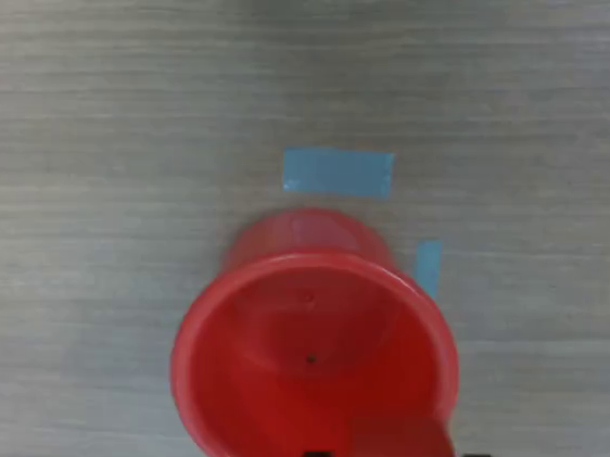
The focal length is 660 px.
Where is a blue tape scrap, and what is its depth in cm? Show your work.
Position in the image: (313, 168)
Edge pixels: (283, 167), (390, 176)
Apparent size = √((390 - 283)² + (176 - 167)²) = 107 px
Real size ≈ 4.3 cm
Depth = focal length × real size / apparent size = 660 × 4.3 / 107 = 26.5 cm
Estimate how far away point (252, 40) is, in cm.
24.9
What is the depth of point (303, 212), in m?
0.267
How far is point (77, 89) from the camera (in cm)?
25.9
